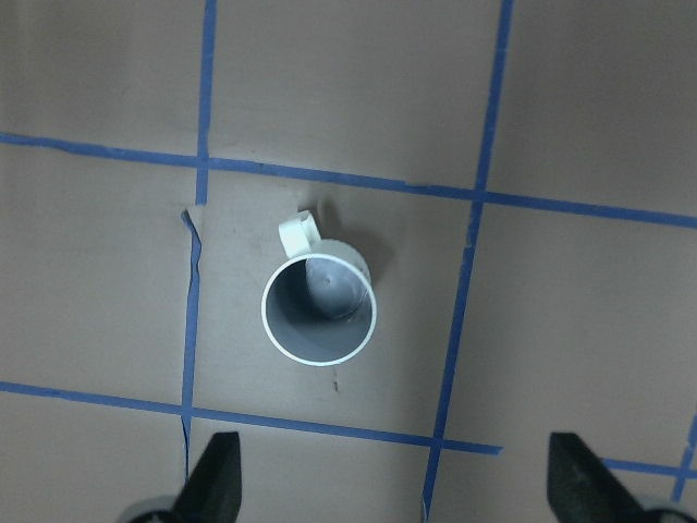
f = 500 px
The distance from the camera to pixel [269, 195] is 44.0 cm.
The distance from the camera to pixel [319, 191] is 43.9 cm.
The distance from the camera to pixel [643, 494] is 49.2 cm.
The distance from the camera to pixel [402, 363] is 46.9 cm.
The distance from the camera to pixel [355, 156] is 43.2 cm.
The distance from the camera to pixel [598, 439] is 48.1 cm.
